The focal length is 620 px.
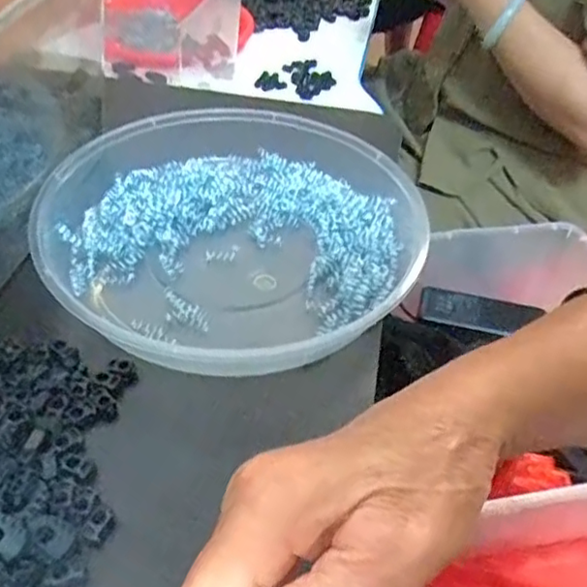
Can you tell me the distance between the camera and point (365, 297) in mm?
363

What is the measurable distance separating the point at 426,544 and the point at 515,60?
0.66 meters

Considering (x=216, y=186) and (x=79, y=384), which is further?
(x=216, y=186)

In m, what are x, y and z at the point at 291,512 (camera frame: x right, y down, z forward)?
(-0.001, 0.059, 0.166)

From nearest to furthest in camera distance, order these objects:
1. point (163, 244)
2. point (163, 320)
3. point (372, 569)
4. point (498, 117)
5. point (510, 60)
point (372, 569)
point (163, 320)
point (163, 244)
point (510, 60)
point (498, 117)

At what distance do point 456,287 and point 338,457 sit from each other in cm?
52.4

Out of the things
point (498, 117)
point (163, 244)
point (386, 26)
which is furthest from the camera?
point (386, 26)

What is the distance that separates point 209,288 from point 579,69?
497 millimetres

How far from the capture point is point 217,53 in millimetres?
808

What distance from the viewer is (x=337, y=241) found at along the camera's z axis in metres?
0.40

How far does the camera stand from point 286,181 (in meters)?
0.44

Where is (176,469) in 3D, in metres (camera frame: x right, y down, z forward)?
(-0.057, 0.086, 0.303)

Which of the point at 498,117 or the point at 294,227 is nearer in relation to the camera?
the point at 294,227

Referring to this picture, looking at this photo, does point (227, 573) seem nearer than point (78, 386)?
Yes

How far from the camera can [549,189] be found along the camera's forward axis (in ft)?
2.60

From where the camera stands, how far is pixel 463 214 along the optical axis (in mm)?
801

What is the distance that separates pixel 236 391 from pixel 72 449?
87mm

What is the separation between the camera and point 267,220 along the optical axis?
1.376 ft

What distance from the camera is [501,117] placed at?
776 mm

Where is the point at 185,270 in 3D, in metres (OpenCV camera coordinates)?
(-0.067, -0.014, 0.383)

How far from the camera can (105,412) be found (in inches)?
12.12

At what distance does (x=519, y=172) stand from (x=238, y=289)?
546 mm

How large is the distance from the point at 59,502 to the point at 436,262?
48.0cm
